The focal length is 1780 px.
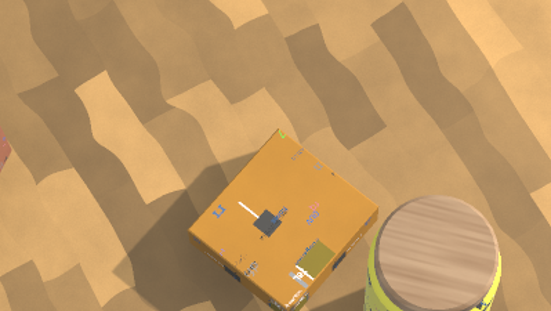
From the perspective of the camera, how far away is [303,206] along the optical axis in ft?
3.340

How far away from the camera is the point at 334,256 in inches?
39.69

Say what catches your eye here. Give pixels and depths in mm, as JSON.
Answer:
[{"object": "jar", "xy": [428, 285], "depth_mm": 876}, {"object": "box", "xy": [283, 224], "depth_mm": 1015}]

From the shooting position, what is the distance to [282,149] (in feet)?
3.379

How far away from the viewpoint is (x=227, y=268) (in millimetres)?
1024

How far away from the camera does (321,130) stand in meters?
1.062

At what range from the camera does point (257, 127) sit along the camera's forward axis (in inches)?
41.87

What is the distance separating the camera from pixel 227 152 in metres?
1.059

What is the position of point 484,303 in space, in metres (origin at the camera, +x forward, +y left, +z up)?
(0.891, -0.105, -0.074)

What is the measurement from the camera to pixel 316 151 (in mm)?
1058
